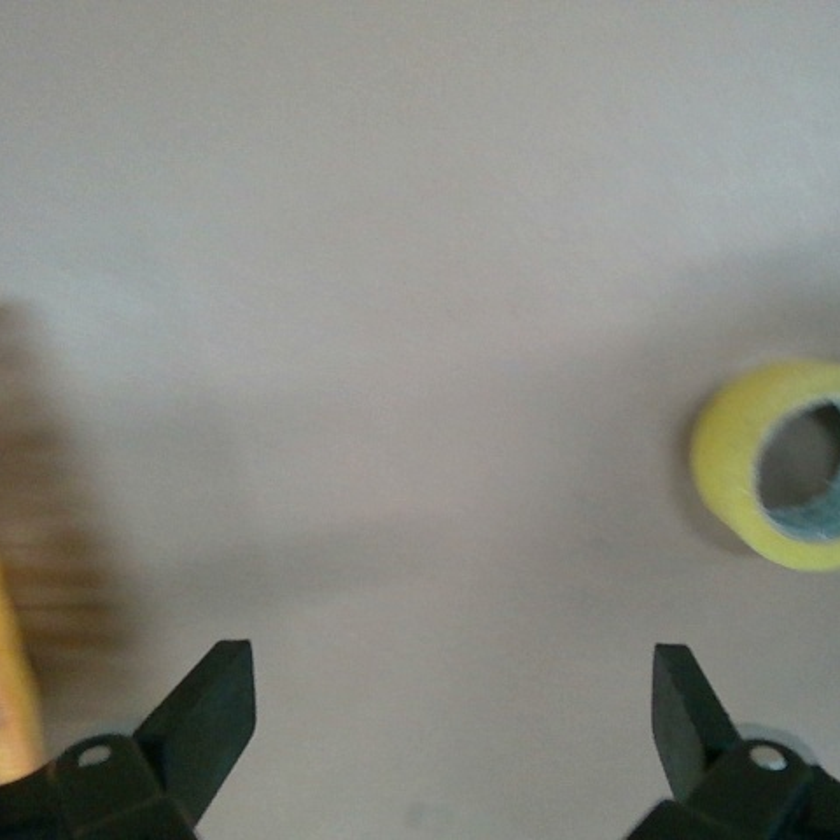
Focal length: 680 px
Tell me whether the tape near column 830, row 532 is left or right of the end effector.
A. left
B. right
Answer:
B
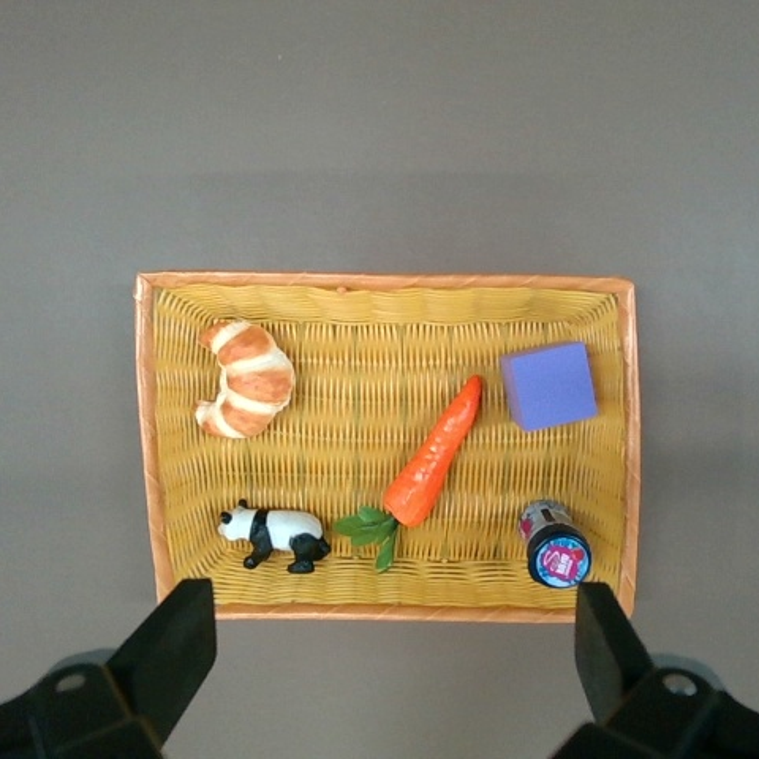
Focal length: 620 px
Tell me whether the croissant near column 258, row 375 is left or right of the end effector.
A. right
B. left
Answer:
B
